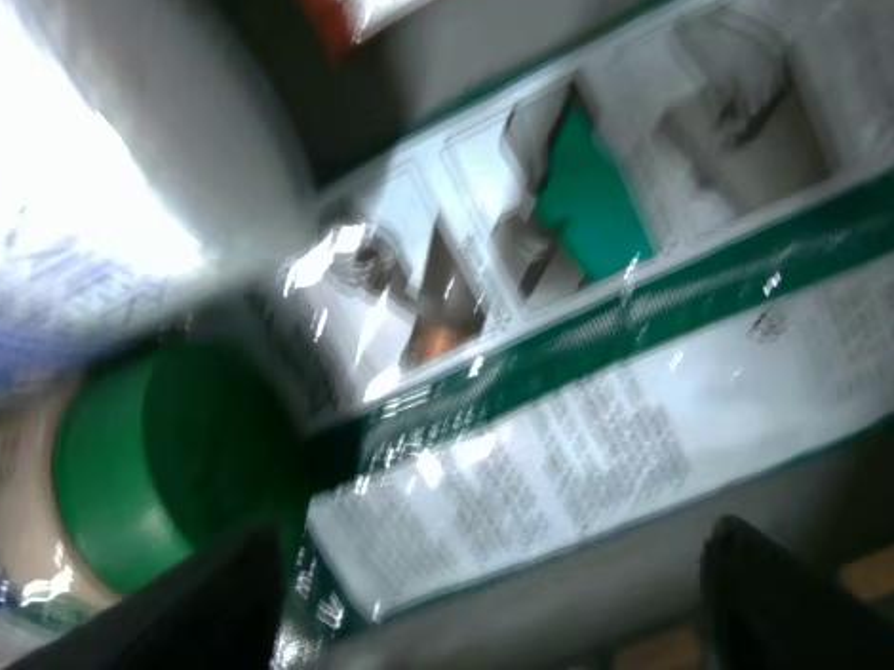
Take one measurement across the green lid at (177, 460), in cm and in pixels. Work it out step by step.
Real size ≈ 6.1 cm
Endpoints: (57, 496), (291, 428)
Apparent size = √((291 - 57)² + (496 - 428)²) = 244 px
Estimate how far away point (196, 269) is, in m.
0.122
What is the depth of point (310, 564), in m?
0.202
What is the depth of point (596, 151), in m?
0.156
